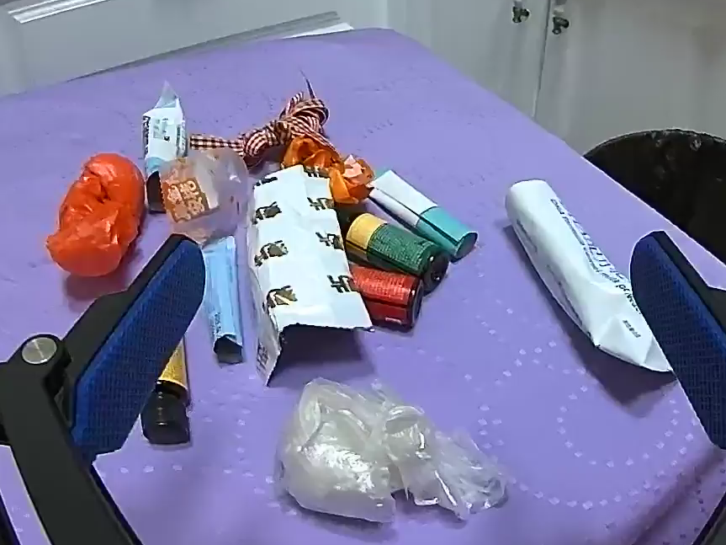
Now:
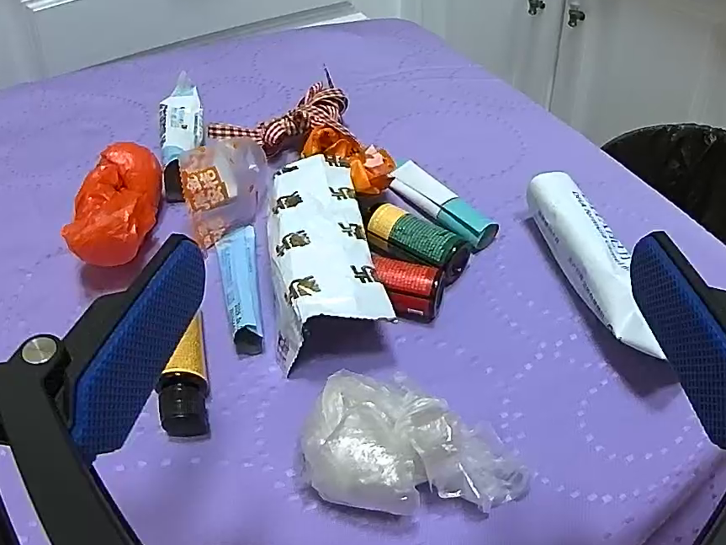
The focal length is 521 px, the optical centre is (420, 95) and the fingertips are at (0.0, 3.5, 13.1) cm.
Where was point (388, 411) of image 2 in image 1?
[364, 419]
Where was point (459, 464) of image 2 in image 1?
[435, 471]
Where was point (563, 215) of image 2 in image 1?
[541, 223]
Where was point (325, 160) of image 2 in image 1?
[304, 170]
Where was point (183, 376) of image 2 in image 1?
[164, 385]
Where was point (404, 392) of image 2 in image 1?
[381, 399]
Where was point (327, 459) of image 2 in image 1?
[303, 466]
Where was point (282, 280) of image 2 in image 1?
[260, 290]
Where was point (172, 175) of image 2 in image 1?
[153, 186]
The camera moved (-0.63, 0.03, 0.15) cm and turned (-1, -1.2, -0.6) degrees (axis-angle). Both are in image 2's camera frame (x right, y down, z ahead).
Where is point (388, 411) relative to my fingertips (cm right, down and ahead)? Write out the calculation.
Match in image 1: (364, 419)
Lens distortion: too large to triangulate
Estimated depth: about 15.9 cm
Right of the camera: about -1.2 cm
Down from the camera: about 11.1 cm
Offset = (right, down, depth) - fingertips = (-1.2, 11.1, 15.9) - (0.0, 3.5, 13.1) = (-1.2, 7.6, 2.8) cm
Between the fingers? no
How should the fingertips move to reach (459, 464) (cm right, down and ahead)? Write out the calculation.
Match in image 1: (435, 471)
Lens distortion: too large to triangulate
Estimated depth: about 13.9 cm
Right of the camera: about 1.3 cm
Down from the camera: about 12.1 cm
Offset = (right, down, depth) - fingertips = (1.3, 12.1, 13.9) - (0.0, 3.5, 13.1) = (1.3, 8.6, 0.8) cm
Between the fingers? no
